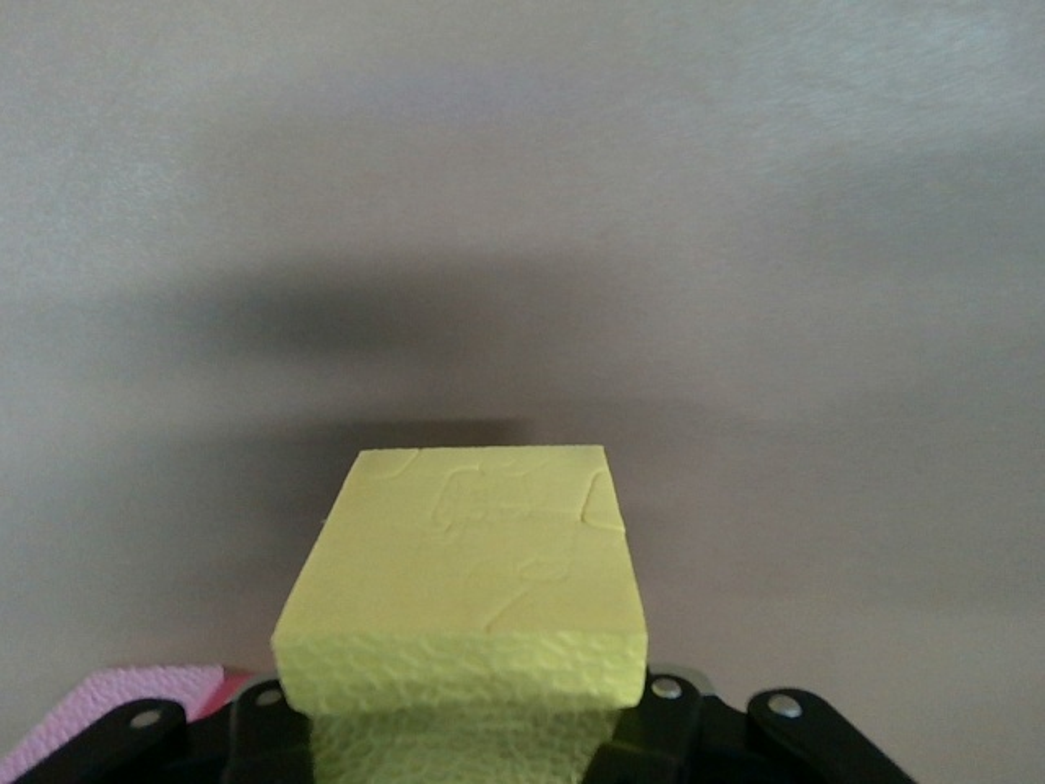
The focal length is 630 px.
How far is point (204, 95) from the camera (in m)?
0.190
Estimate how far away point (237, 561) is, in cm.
24.3
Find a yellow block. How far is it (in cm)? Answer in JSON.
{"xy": [466, 580], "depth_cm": 10.7}
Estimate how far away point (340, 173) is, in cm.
19.3
